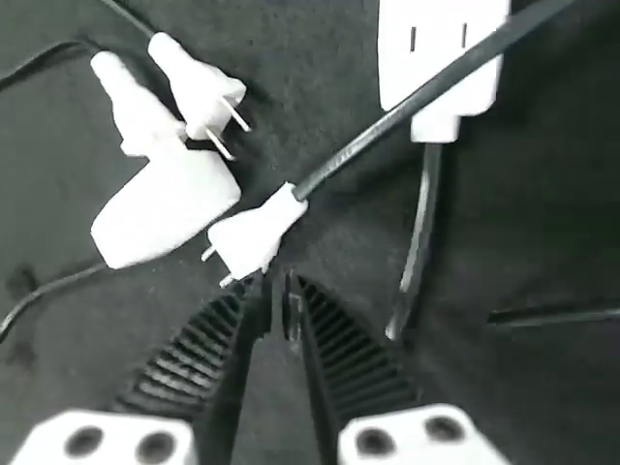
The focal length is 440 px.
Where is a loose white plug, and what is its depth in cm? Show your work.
Location: (254, 237)
Edges: (221, 258), (308, 208)
Span in pixels = sqrt((308 - 221)^2 + (258 - 208)^2) = 100 px
True span: about 3.5 cm
Depth = focal length * true span / span in pixels = 440 * 3.5 / 100 = 15.4 cm
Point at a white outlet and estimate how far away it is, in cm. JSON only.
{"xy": [443, 46], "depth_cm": 11.0}
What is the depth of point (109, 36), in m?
0.171
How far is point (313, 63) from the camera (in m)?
0.141
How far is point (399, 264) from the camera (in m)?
0.144
